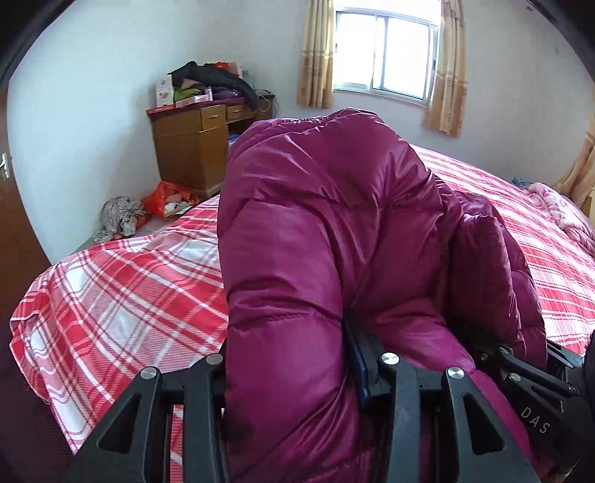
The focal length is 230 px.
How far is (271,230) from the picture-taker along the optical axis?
0.091 metres

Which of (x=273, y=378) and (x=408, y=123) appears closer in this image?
(x=273, y=378)

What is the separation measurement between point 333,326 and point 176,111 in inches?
67.31

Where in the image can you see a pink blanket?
[565,216]

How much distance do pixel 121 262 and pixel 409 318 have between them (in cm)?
32.4

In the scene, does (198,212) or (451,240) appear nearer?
(451,240)

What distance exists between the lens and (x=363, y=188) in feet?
0.339

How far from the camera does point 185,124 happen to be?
48.30 inches

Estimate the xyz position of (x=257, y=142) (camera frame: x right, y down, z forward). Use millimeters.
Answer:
(-24, -64, 118)

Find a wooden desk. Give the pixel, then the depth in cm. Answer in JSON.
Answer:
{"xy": [193, 149], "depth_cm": 133.0}

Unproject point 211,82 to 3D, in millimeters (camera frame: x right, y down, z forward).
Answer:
(-662, -1290, 1263)

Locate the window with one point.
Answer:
[383,52]

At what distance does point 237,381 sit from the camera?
0.068 metres

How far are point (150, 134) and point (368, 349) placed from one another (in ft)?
6.480

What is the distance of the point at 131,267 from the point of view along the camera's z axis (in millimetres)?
232

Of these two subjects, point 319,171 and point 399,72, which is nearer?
point 319,171

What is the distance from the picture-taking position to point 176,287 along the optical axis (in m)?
0.217

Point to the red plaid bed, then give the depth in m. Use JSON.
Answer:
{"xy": [123, 290], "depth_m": 0.204}

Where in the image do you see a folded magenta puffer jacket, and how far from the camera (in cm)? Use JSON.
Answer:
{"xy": [327, 238], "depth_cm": 10.1}

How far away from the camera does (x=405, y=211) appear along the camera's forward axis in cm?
11.2

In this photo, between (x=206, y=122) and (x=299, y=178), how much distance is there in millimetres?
1560

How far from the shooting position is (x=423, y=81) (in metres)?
1.363
